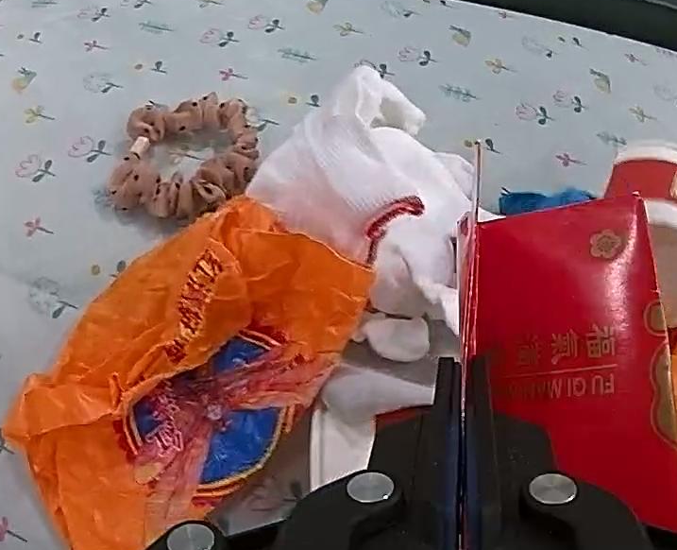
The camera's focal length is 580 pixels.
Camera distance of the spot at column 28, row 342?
22.5cm
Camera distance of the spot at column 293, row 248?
20.2cm
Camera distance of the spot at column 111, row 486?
19.2cm
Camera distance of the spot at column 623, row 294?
12.7cm
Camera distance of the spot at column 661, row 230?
19.4cm
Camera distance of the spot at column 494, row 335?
13.8cm
